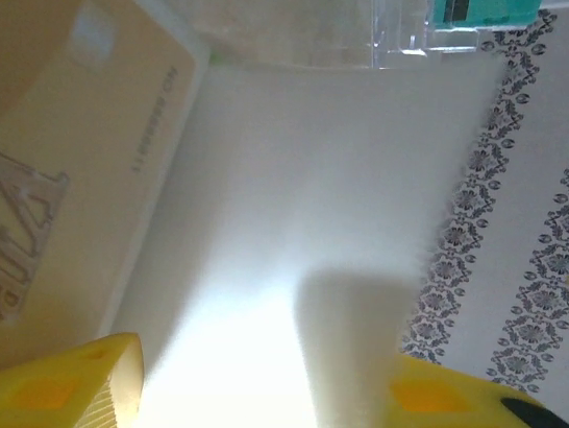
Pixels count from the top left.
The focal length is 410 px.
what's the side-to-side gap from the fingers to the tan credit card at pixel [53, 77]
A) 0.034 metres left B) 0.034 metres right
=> A)
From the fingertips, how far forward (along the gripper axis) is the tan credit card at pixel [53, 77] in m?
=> 0.010 metres.
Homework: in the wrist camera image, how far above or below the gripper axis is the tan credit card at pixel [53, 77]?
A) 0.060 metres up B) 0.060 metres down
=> A)
